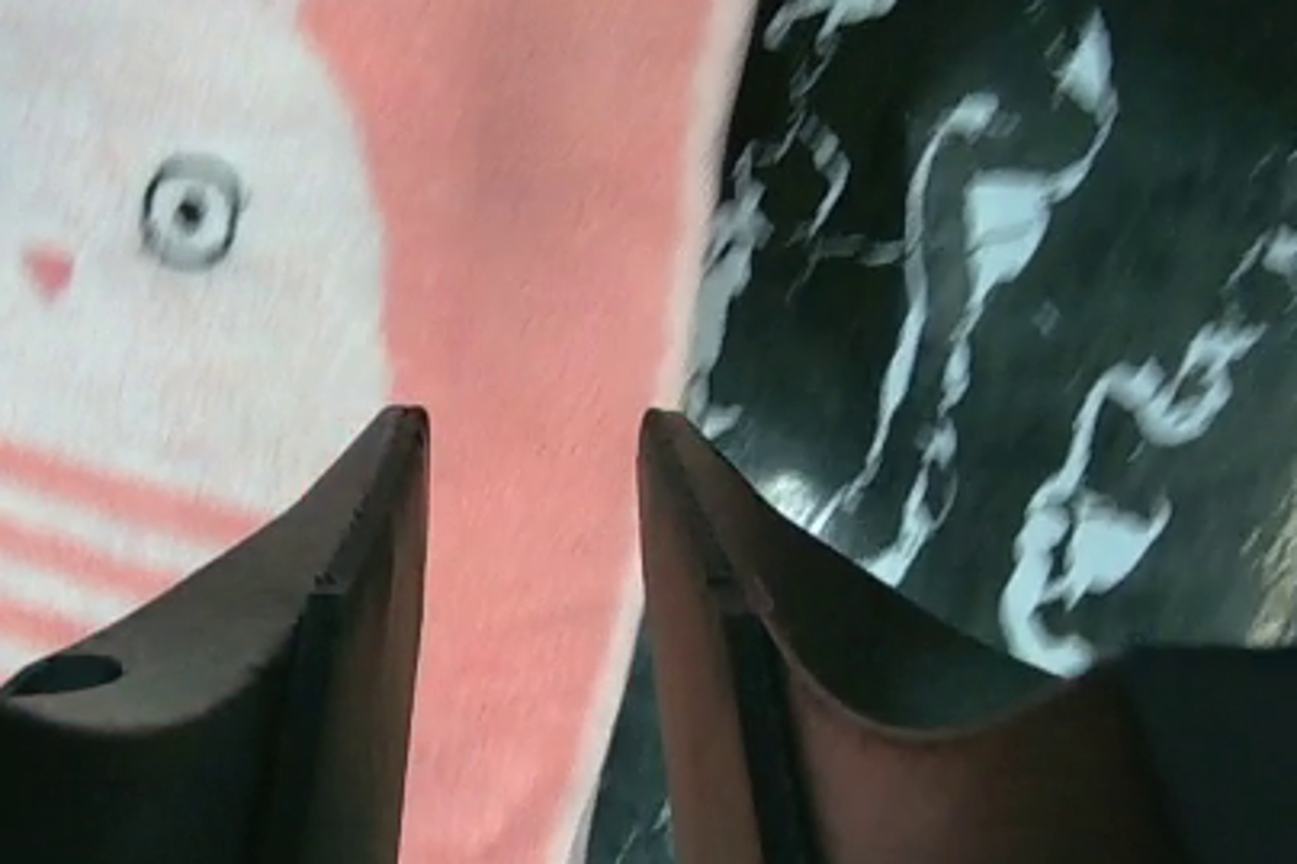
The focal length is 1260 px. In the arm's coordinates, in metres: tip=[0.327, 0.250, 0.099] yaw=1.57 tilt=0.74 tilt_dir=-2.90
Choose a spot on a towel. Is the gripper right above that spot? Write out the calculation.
Towel: pixel (94, 72)
Going straight down, the gripper lands at: (629, 321)
Gap right in the image ≈ -0.101 m
Gap up in the image ≈ 0.045 m
Image right, in the arm's axes = (cos(yaw), sin(yaw)) = (cos(1.57), sin(1.57)) = (0.001, 1.000)
Image up, in the arm's axes = (-sin(yaw), cos(yaw)) = (-1.000, 0.001)
Move = gap right · image right + gap up · image up = -0.101 · (0.001, 1.000) + 0.045 · (-1.000, 0.001) = (-0.045, -0.101) m
New position = tip + move = (0.327, 0.250) + (-0.045, -0.101) = (0.282, 0.149) m
Length of the move = √((-0.045)² + (-0.101)²) = 0.111 m
Lined up (within 0.02 m)? 0.111 ≥ 0.02, so no
